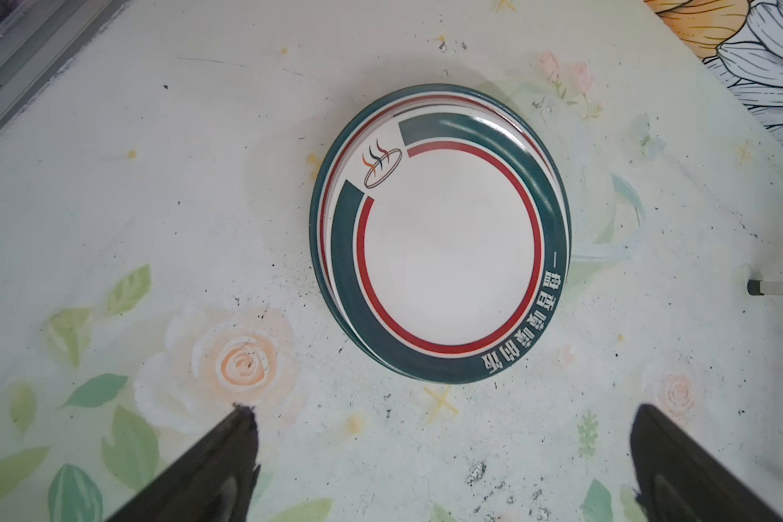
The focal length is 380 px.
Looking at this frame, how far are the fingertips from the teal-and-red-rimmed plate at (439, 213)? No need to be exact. 208 mm
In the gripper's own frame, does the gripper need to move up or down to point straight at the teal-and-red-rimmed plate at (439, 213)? down
